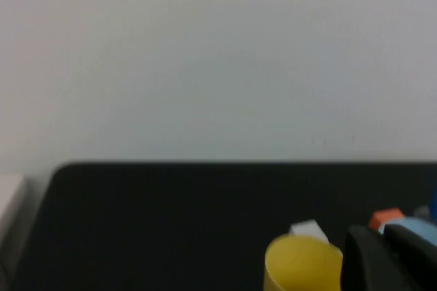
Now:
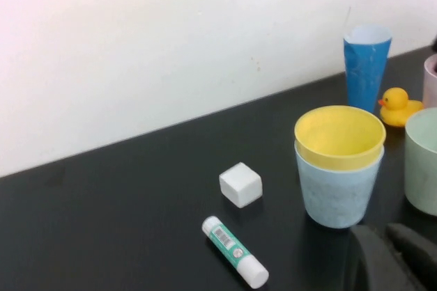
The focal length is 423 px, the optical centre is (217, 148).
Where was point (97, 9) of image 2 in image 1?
[233, 47]
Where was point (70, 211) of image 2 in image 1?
[155, 214]
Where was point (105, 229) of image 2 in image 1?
[181, 242]
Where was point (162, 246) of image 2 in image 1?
[227, 276]
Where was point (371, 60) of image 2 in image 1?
out of view
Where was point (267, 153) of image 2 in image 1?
[343, 218]
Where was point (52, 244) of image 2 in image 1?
[135, 240]
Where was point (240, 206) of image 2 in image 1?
hidden
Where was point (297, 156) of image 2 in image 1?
hidden
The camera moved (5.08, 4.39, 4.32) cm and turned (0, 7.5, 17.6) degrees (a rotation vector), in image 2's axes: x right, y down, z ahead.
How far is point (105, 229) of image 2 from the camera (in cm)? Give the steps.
In image 1: (181, 242)
Lens distortion: small
Without the rotation = (181, 242) rotated by (0, -7.5, -17.6) degrees = (156, 259)
Disparity in x = 156 - 105 = 51 px
Pixels from centre = 156 - 217 = -61 px
Depth = (focal length × move right - pixels from centre × move ahead) / disparity = (423 × 5.08 - (-61) × 4.32) / 51 = (2148.84 - (-263.52)) / 51 = 2412.36 / 51 = 47.3 cm
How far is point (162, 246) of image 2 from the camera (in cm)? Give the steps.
In image 1: (227, 276)
Lens distortion: small
Without the rotation = (227, 276) rotated by (0, -7.5, -17.6) degrees = (211, 275)
Disparity in x = 211 - 162 = 49 px
Pixels from centre = 211 - 217 = -6 px
Depth = (focal length × move right - pixels from centre × move ahead) / disparity = (423 × 5.08 - (-6) × 4.32) / 49 = (2148.84 - (-25.92)) / 49 = 2174.76 / 49 = 44.4 cm
